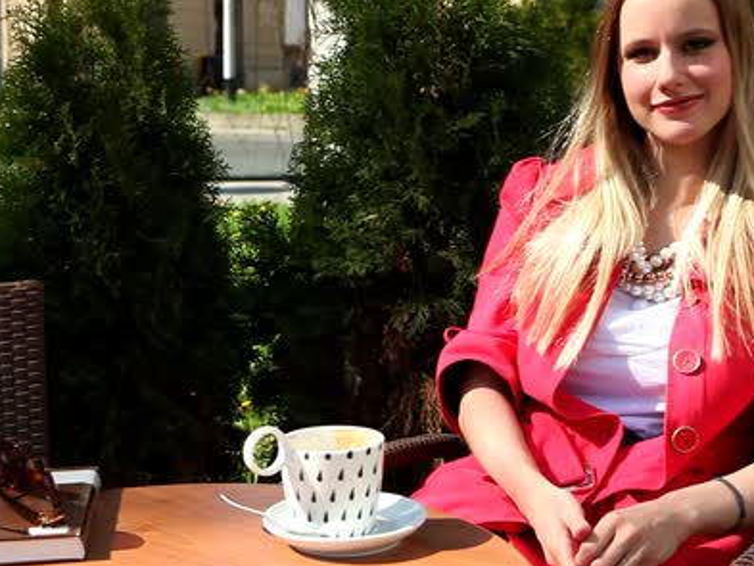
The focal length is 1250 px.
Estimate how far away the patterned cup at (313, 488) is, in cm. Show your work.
Edge pixels: (242, 458), (384, 458)
Actual size ≈ 20.2 cm
Apparent size = 384 − 242 = 142 px
Distance from the camera = focal length × actual size / apparent size = 1250 × 20.2 / 142 = 177.8 cm
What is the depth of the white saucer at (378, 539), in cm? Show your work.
Edge pixels: (263, 528), (426, 514)
Actual size ≈ 23.6 cm
Apparent size = √((426 − 263)² + (528 − 514)²) = 164 px
Distance from the camera = focal length × actual size / apparent size = 1250 × 23.6 / 164 = 179.9 cm
